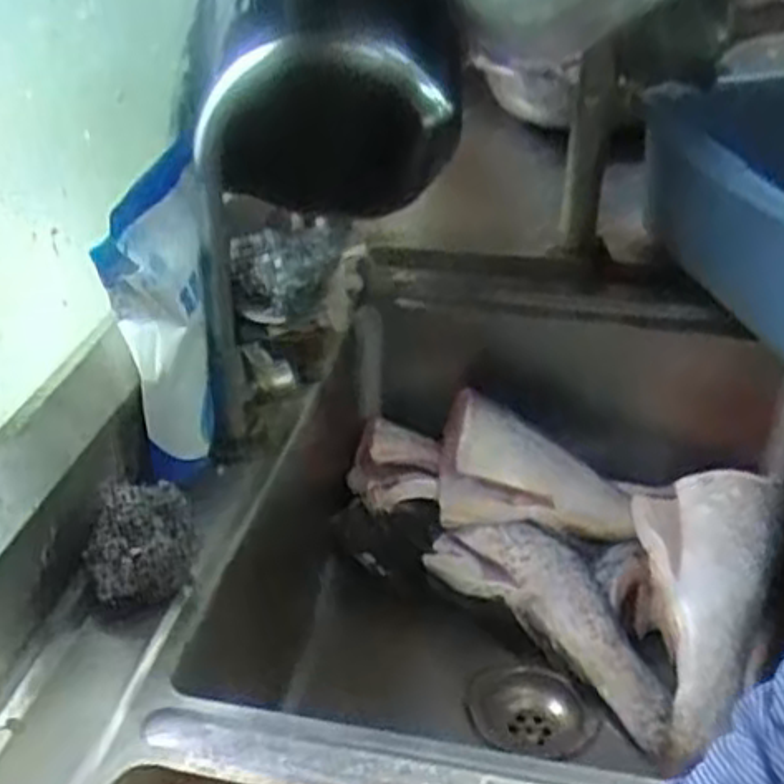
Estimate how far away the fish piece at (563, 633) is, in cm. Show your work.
Opposite edges: (438, 536), (670, 732)
True size ≈ 26.1 cm
Size in the image = √((670 - 438)² + (732 - 536)²) = 304 px
Focal length ≈ 1050 px
Depth = focal length × true size / size in the image = 1050 × 26.1 / 304 = 90.1 cm
